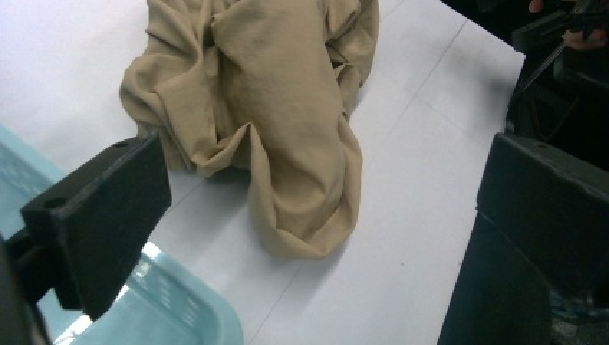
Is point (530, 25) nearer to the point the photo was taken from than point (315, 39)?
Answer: no
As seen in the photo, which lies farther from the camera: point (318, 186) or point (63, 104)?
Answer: point (63, 104)
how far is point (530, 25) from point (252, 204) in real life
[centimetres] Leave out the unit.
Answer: 31.3
